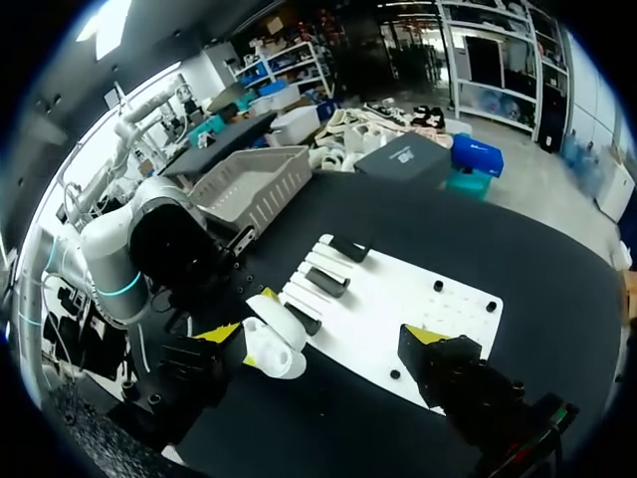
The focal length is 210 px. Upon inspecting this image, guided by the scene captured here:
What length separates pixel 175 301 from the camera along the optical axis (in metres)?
0.156

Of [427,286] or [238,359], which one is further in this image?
[427,286]

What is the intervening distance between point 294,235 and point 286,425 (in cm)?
31.7

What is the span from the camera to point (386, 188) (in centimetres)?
38.8

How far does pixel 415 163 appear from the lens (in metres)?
0.606

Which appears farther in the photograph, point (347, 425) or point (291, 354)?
point (347, 425)

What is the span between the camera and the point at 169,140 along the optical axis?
2716 millimetres

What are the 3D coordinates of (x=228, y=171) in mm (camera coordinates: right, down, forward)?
(-313, -260, 613)

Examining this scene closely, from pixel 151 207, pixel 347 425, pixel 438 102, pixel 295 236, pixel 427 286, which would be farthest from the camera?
pixel 438 102

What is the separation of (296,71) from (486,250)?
4084mm

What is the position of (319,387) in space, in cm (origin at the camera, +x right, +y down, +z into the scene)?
(-0.4, 17.0, 21.9)

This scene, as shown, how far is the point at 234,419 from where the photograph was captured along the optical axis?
0.694 feet

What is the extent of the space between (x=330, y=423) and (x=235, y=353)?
0.191 m

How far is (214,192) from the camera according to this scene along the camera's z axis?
0.599m

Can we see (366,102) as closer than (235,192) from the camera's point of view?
No

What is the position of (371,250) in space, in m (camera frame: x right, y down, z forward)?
(0.072, 0.000, 0.305)

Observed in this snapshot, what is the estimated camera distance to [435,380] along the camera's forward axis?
0.203ft

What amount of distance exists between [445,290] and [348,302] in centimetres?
12.9

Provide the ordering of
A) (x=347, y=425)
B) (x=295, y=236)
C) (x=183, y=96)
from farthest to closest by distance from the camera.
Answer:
(x=183, y=96) > (x=295, y=236) > (x=347, y=425)

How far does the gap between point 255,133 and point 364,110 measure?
2.387ft

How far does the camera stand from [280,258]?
0.364 m

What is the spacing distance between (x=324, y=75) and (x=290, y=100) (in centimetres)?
110.7

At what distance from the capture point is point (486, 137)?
5.135 feet
